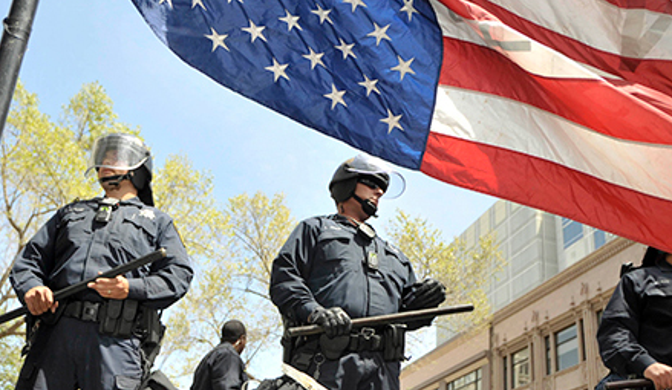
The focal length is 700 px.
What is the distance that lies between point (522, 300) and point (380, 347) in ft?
111

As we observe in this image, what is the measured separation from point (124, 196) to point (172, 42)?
4.71 ft

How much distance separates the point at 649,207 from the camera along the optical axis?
313 cm

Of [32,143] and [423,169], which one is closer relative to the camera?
[423,169]

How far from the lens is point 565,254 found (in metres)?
44.6

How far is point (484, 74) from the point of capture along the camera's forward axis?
3360mm

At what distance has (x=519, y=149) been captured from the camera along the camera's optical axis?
3.31 metres

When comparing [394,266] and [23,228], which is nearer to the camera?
[394,266]

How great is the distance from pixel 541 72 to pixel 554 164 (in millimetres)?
423

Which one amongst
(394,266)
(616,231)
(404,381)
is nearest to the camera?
(616,231)

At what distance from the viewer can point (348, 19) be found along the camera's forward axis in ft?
11.0

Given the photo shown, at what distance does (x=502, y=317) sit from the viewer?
38.0 meters

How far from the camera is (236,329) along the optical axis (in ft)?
23.4

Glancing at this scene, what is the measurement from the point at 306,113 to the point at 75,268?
4.75 feet

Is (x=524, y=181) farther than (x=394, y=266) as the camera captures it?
No

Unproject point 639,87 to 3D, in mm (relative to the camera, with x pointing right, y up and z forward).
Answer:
(1418, 500, 3339)

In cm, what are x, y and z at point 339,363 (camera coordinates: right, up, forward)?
(2, -87, 358)

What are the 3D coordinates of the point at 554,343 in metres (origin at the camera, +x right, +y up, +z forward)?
(10.07, -6.84, 32.20)

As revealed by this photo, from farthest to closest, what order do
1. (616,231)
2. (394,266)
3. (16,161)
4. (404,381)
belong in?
(404,381), (16,161), (394,266), (616,231)

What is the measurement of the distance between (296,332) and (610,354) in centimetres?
183

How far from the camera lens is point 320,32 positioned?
3.29 m

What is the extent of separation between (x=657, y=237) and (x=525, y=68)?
96cm

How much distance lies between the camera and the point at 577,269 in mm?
30868
